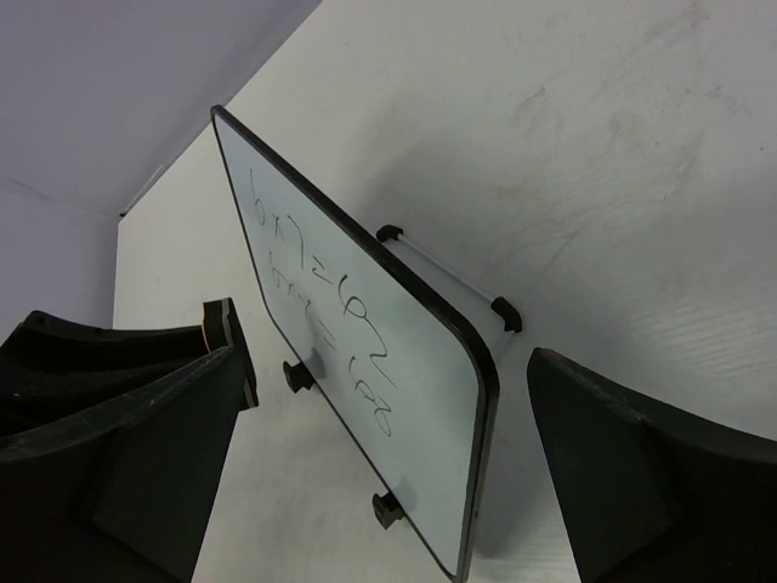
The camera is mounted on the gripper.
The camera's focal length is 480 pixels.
**Check whether the end effector's approach axis comes within 5 centimeters of the whiteboard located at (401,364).
(A) Yes
(B) No**
B

**Work out how far the whiteboard is from the camera's viewpoint.
(A) 11 centimeters
(B) 42 centimeters
(C) 21 centimeters**
C

